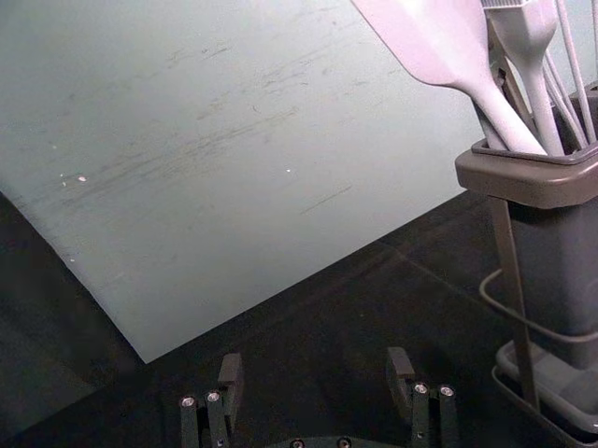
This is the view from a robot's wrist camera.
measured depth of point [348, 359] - 41 cm
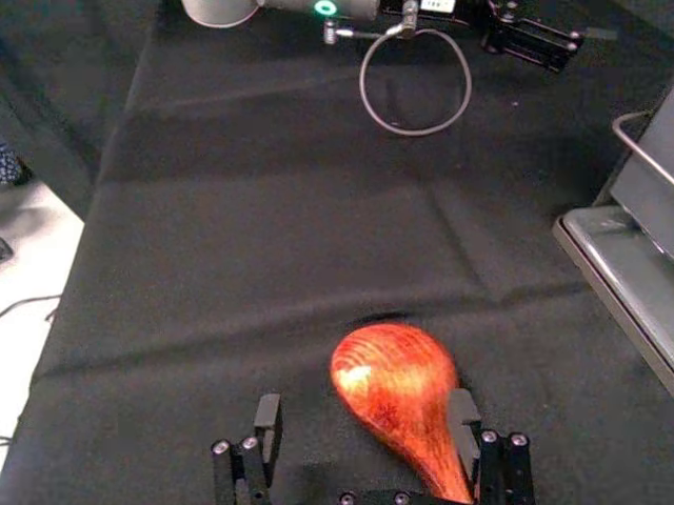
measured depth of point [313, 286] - 26 cm
